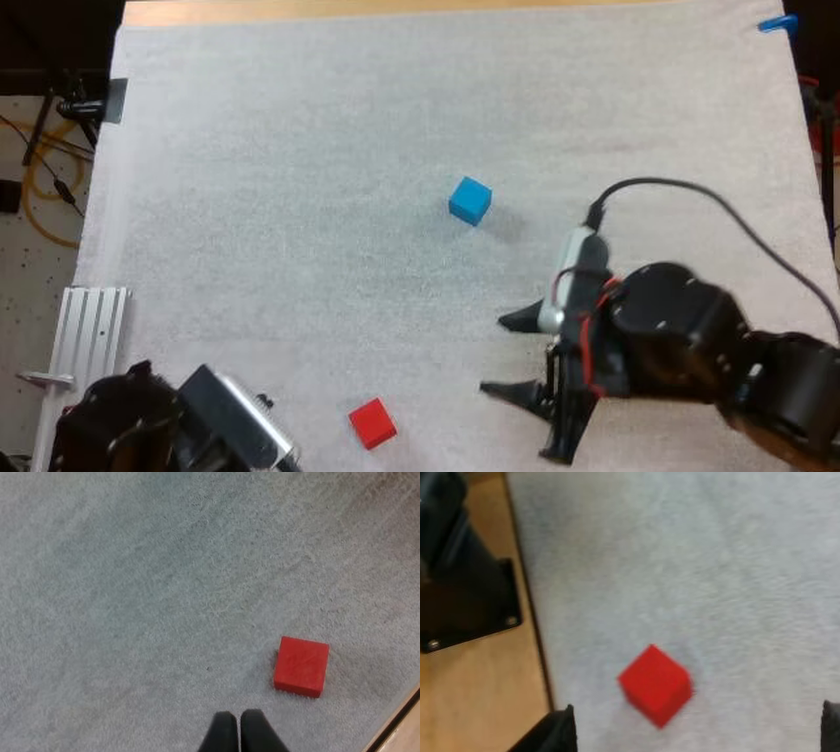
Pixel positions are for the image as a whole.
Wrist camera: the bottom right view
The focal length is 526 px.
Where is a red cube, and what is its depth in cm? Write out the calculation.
Pixel: (655, 685)
Edges: (632, 662), (681, 708)
Size in the image = sqrt((681 - 632)^2 + (708 - 662)^2) = 67 px
Physical size ≈ 5.2 cm
Depth = focal length * physical size / size in the image = 526 * 5.2 / 67 = 40.8 cm
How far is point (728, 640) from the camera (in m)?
0.436
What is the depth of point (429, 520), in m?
0.334
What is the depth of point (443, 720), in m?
0.424
